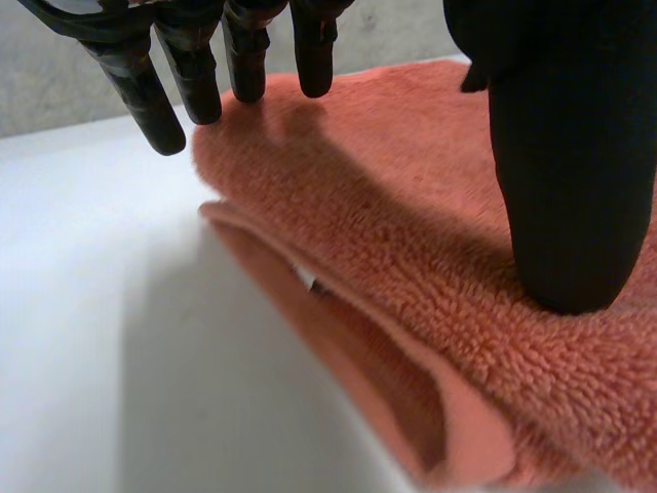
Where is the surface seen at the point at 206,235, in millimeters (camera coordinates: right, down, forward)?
(-68, -8, 225)

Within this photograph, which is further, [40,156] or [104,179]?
[40,156]

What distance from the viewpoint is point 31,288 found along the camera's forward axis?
19.9cm

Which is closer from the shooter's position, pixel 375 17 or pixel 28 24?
pixel 28 24

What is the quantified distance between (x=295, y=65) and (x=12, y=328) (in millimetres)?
568

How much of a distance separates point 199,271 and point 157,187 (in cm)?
13.6

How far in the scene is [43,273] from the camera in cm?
21.0

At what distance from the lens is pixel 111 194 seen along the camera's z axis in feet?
0.983

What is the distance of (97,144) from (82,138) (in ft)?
0.193

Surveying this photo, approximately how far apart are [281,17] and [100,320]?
0.569 meters

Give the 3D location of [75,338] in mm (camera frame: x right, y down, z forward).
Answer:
(-104, 36, 164)

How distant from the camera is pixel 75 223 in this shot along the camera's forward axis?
0.262m

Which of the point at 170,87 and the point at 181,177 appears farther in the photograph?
the point at 170,87

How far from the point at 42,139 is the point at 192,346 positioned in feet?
1.626

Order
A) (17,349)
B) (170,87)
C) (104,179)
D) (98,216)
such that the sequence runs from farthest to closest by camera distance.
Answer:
(170,87)
(104,179)
(98,216)
(17,349)

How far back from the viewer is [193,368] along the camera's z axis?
0.490ft

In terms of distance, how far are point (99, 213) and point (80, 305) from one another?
4.45 inches

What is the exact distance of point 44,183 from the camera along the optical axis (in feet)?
1.126

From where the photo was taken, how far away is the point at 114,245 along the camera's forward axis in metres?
0.228

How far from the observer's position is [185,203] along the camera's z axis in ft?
0.875

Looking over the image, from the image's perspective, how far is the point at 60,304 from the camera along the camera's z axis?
0.604ft

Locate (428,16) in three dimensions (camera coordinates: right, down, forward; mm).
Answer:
(169, -398, 682)

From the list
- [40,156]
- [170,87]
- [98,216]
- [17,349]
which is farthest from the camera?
[170,87]
